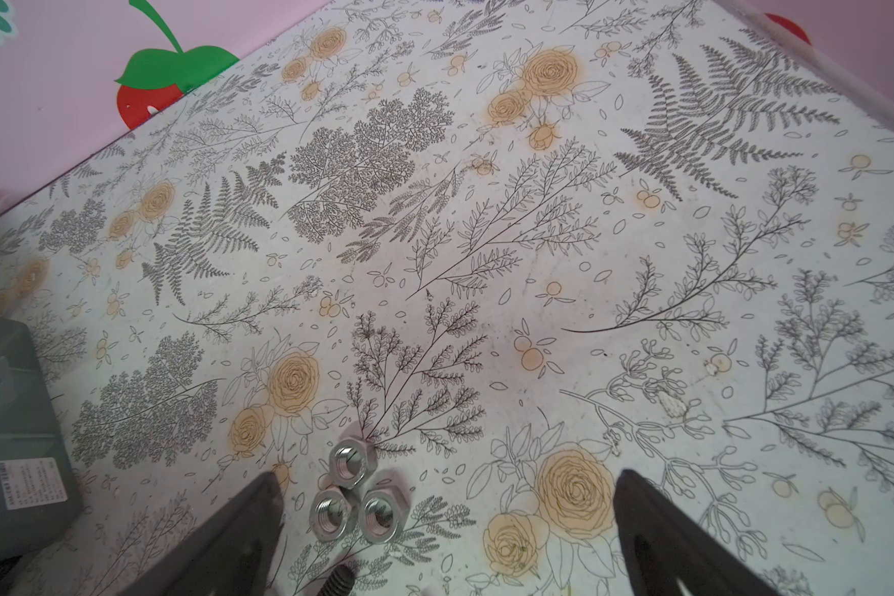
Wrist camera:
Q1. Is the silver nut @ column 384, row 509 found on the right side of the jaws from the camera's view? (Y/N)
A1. N.

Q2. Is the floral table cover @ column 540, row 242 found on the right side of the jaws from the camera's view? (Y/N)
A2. Y.

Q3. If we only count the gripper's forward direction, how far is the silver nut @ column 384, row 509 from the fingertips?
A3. 5.9cm from the fingertips.

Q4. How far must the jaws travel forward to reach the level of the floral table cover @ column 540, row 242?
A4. 15.1cm or so.

